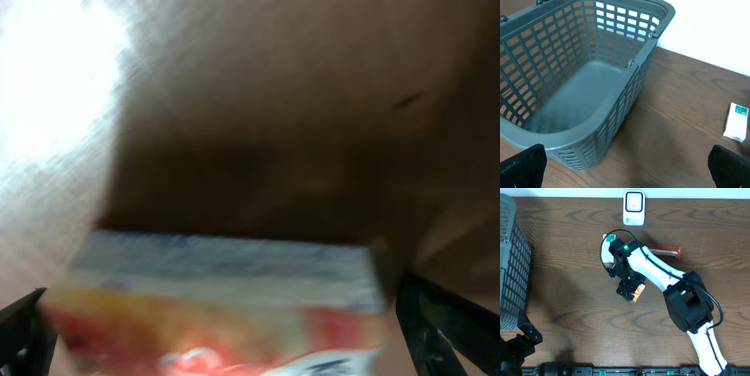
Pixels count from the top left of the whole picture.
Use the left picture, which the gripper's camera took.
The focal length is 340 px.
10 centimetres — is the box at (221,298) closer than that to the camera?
Yes
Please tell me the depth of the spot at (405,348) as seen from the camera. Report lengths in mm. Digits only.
117
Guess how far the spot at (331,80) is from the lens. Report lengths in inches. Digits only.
2.7
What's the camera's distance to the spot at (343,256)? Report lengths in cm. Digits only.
8.9
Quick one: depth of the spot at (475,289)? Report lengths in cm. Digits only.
10.1
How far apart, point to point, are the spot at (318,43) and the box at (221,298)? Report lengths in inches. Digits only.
2.3
